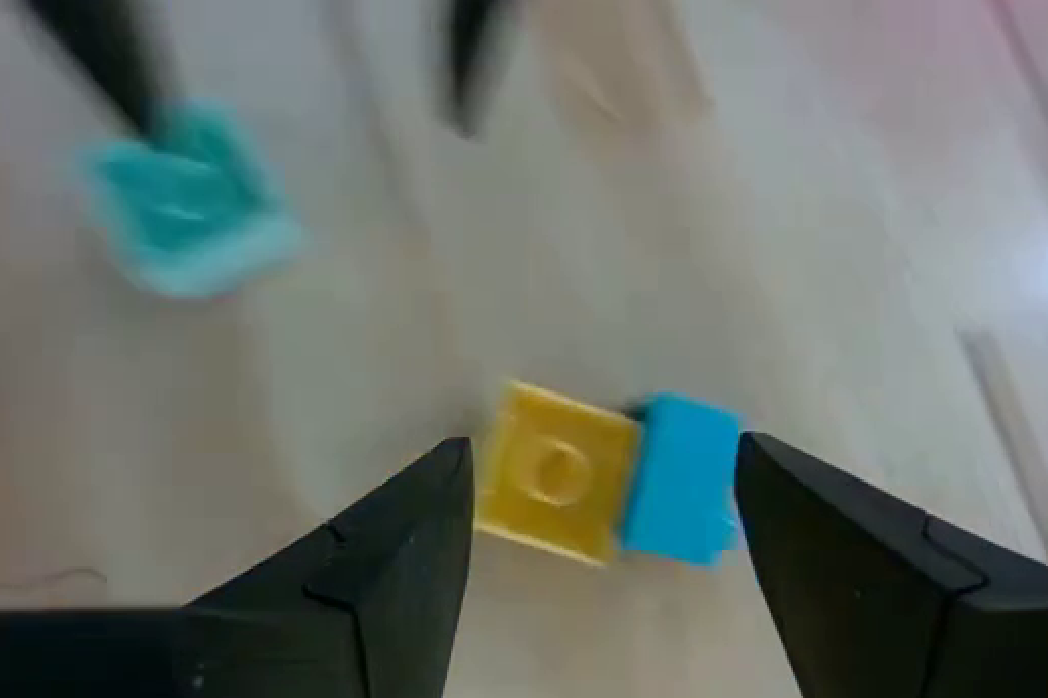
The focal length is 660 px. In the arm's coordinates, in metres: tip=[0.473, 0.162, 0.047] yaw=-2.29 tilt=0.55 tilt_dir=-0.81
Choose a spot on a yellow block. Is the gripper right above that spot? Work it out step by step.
Yellow block: at (559, 470)
Spot straight below the gripper: (598, 478)
Gap right in the image ≈ -0.008 m
Gap up in the image ≈ 0.001 m
Image right, in the arm's axes = (cos(yaw), sin(yaw)) = (cos(-2.29), sin(-2.29)) = (-0.659, -0.752)
Image up, in the arm's axes = (-sin(yaw), cos(yaw)) = (0.752, -0.659)
Move = gap right × image right + gap up × image up = -0.008 × (-0.659, -0.752) + 0.001 × (0.752, -0.659) = (0.006, 0.005) m
New position = tip + move = (0.473, 0.162) + (0.006, 0.005) = (0.479, 0.167) m
Length of the move = √(0.006² + 0.005²) = 0.008 m
Lined up (within 0.02 m)? 0.008 < 0.02, so yes
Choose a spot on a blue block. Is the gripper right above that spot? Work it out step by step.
Blue block: at (682, 480)
Spot straight below the gripper: (598, 478)
Gap right in the image ≈ 0.016 m
Gap up in the image ≈ 0.000 m
Image right, in the arm's axes = (cos(yaw), sin(yaw)) = (cos(-2.29), sin(-2.29)) = (-0.659, -0.752)
Image up, in the arm's axes = (-sin(yaw), cos(yaw)) = (0.752, -0.659)
Move = gap right × image right + gap up × image up = 0.016 × (-0.659, -0.752) + 0.000 × (0.752, -0.659) = (-0.011, -0.012) m
New position = tip + move = (0.473, 0.162) + (-0.011, -0.012) = (0.462, 0.150) m
Length of the move = √((-0.011)² + (-0.012)²) = 0.016 m
Lined up (within 0.02 m)? 0.016 < 0.02, so yes
